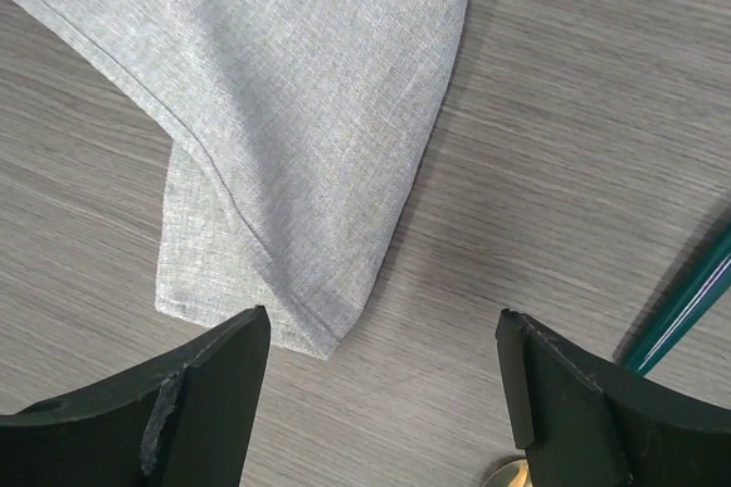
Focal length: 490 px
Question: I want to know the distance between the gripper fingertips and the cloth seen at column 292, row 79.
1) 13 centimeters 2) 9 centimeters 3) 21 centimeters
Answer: 1) 13 centimeters

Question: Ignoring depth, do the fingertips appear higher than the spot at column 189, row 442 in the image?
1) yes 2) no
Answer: 1) yes

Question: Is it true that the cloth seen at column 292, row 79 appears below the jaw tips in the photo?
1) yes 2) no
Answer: 2) no

